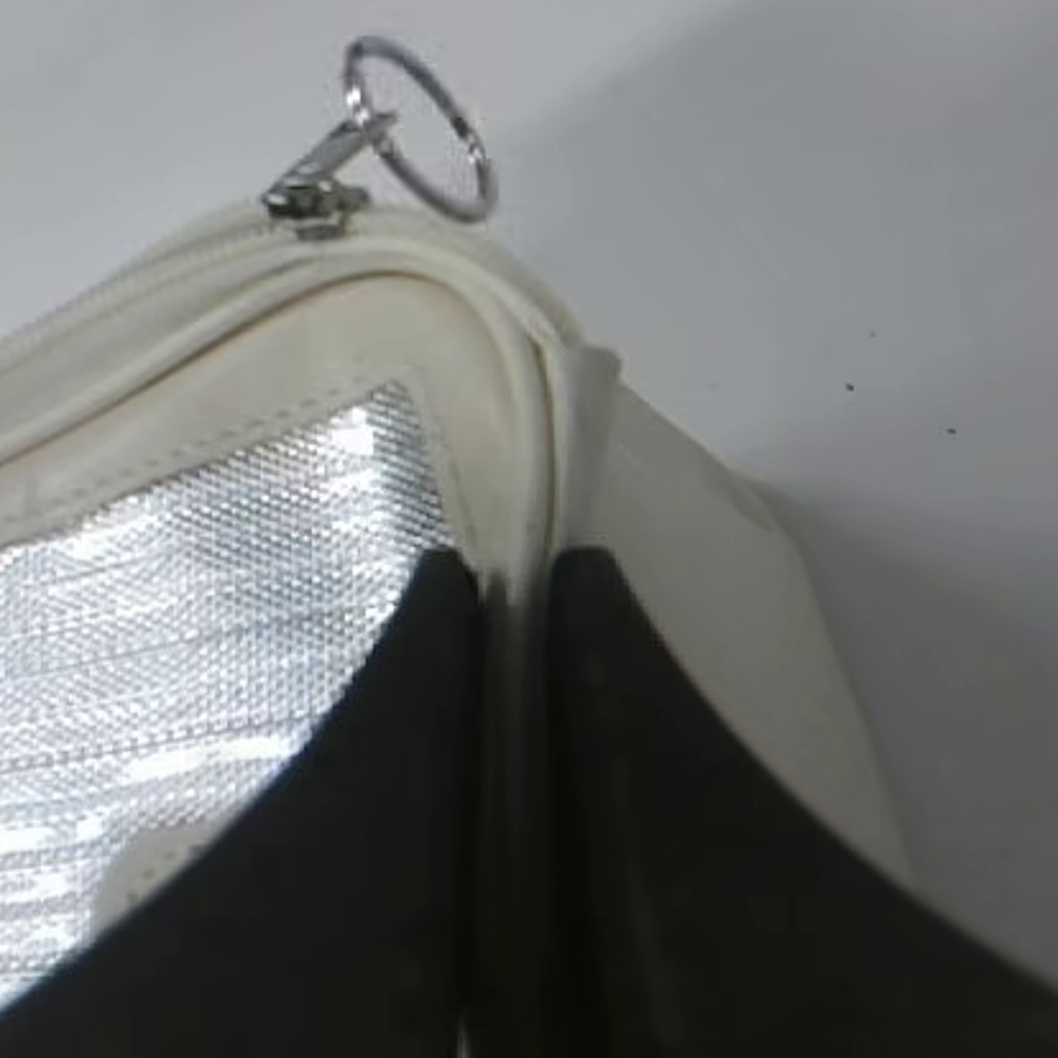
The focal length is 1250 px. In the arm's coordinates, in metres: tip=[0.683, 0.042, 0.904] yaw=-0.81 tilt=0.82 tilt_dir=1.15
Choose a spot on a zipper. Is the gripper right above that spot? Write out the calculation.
Zipper: at (379, 139)
Where the gripper would land: (751, 728)
Gap right in the picture ≈ -0.082 m
Gap up in the picture ≈ 0.140 m
Picture right, in the arm's axes = (cos(yaw), sin(yaw)) = (cos(-0.81), sin(-0.81)) = (0.689, -0.724)
Picture up, in the arm's axes = (-sin(yaw), cos(yaw)) = (0.724, 0.689)
Move = gap right × picture right + gap up × picture up = -0.082 × (0.689, -0.724) + 0.140 × (0.724, 0.689) = (0.045, 0.156) m
Goal = tip + move = (0.683, 0.042) + (0.045, 0.156) = (0.728, 0.198) m
Length of the move = √(0.045² + 0.156²) = 0.162 m
Lined up (within 0.02 m)? 0.162 ≥ 0.02, so no
